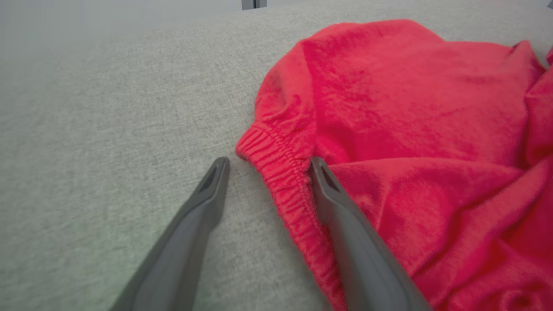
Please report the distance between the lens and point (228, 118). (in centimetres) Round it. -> Roughly 11 cm
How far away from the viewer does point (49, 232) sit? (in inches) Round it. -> Roughly 3 in
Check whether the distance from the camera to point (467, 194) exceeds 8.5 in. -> No
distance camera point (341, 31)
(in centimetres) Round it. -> Roughly 13 cm
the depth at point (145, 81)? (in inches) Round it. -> Roughly 5 in
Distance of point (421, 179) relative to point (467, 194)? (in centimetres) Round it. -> Roughly 2 cm
